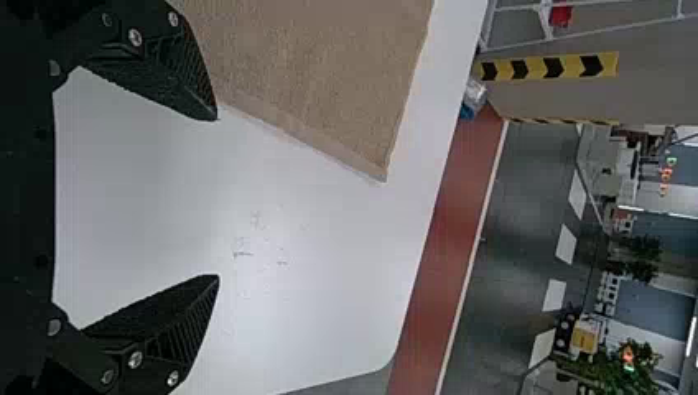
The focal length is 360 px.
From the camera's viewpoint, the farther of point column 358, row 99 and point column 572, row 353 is point column 572, row 353.
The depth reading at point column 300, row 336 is 15.1 inches.
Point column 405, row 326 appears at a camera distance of 89.8 inches.
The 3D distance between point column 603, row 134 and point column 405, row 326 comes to 231.1 inches.
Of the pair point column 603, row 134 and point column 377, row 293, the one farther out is point column 603, row 134.
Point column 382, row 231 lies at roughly 18.4 inches from the camera.
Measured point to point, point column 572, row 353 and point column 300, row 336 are 343.9 inches apart.
